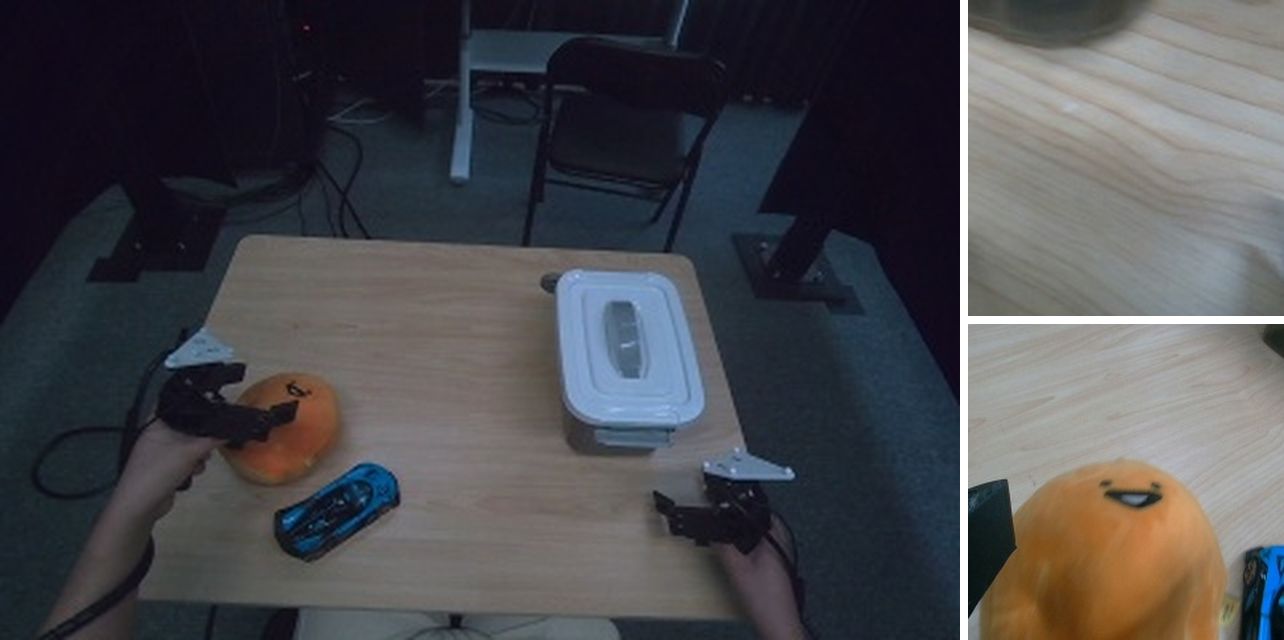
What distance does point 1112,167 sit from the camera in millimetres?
116

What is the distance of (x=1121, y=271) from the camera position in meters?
0.10

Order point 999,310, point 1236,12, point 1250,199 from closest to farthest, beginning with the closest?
point 999,310
point 1250,199
point 1236,12

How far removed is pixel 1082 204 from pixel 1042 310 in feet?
0.08

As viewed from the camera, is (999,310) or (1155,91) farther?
(1155,91)

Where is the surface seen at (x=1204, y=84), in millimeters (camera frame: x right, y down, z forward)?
(19, -18, 132)

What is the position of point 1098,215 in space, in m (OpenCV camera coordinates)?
(-0.006, 0.013, 0.109)

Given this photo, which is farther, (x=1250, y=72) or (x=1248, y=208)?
(x=1250, y=72)

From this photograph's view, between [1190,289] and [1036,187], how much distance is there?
3.9 cm

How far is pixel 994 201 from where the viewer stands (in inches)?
4.23

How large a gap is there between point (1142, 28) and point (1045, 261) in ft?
0.23

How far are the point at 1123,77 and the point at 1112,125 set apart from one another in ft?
0.05

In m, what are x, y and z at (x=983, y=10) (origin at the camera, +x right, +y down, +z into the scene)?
(-0.038, -0.039, 0.132)

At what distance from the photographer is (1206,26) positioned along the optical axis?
14.2 centimetres

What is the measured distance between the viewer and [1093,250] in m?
0.10

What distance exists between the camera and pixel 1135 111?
0.409 ft

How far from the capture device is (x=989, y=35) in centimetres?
13.2

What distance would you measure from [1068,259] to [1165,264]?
20 mm

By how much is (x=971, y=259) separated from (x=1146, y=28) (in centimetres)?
7.8

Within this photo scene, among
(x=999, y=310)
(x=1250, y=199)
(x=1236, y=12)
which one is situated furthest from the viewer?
(x=1236, y=12)

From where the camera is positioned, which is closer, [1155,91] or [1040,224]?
[1040,224]

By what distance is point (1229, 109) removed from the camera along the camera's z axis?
5.05 inches

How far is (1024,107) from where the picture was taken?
0.399ft
